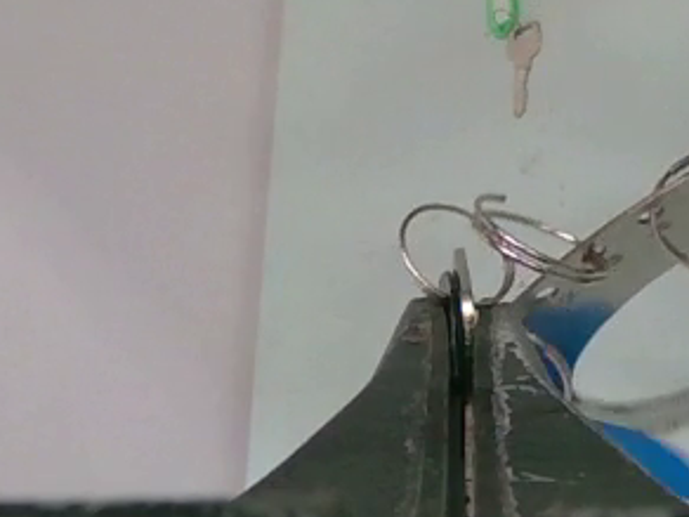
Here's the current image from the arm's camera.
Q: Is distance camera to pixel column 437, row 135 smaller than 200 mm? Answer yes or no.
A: no
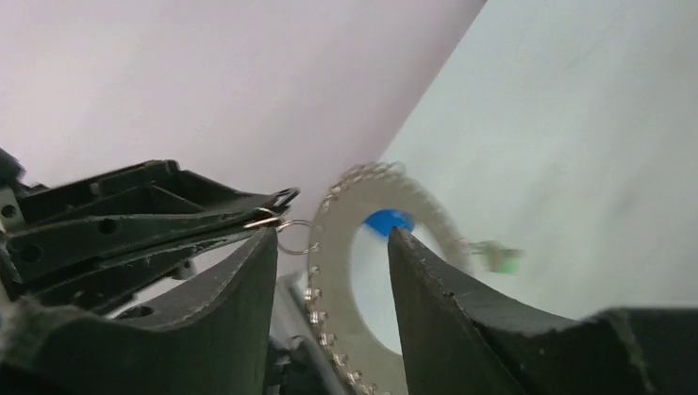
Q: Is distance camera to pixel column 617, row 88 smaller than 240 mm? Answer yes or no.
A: no
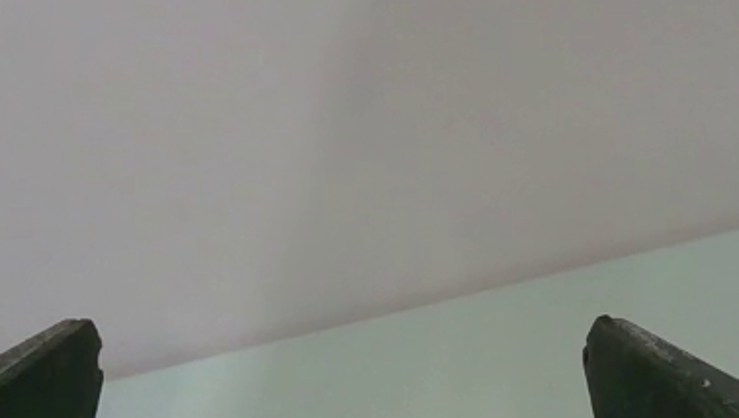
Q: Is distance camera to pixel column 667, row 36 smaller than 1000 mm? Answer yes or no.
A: yes
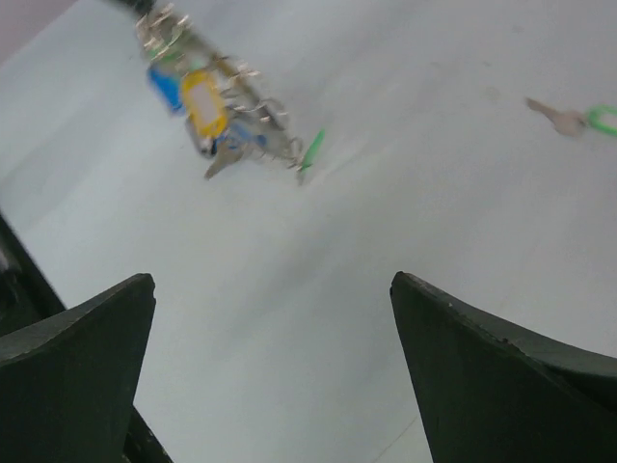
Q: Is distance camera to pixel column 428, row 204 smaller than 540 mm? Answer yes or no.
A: yes
